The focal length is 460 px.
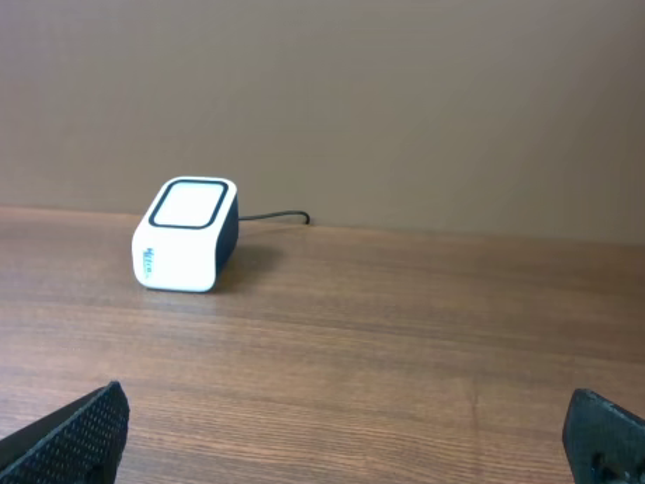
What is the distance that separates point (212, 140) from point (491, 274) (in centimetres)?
39.6

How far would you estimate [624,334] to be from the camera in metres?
0.41

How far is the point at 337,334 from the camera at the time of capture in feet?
1.37

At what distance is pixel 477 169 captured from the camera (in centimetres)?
57.5

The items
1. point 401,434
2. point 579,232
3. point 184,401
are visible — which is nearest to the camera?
point 401,434

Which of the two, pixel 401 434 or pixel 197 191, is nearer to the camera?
pixel 401 434

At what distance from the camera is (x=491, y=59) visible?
51.7 centimetres

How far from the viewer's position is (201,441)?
0.31 metres

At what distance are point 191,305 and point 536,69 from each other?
46.5cm

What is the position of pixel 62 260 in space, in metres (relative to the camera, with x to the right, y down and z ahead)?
(-0.307, 0.022, 0.553)

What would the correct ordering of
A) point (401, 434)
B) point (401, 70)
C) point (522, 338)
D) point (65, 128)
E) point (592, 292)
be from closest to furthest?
point (401, 434), point (522, 338), point (592, 292), point (401, 70), point (65, 128)

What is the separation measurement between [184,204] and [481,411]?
36.2cm

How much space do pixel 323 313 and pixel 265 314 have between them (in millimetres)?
56

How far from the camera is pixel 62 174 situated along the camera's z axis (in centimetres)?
67.5

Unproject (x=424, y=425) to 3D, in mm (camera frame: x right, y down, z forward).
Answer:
(73, 132, 322)

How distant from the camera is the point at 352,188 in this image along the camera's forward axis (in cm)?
61.5

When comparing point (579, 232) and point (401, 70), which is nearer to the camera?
point (401, 70)

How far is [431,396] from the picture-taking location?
0.35 metres

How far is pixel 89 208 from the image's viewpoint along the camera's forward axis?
0.69 m

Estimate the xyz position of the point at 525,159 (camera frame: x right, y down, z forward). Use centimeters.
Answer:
(25.6, -10.4, 55.9)

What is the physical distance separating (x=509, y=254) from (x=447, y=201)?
106 millimetres

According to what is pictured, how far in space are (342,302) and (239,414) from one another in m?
0.17

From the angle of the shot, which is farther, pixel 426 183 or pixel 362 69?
pixel 426 183
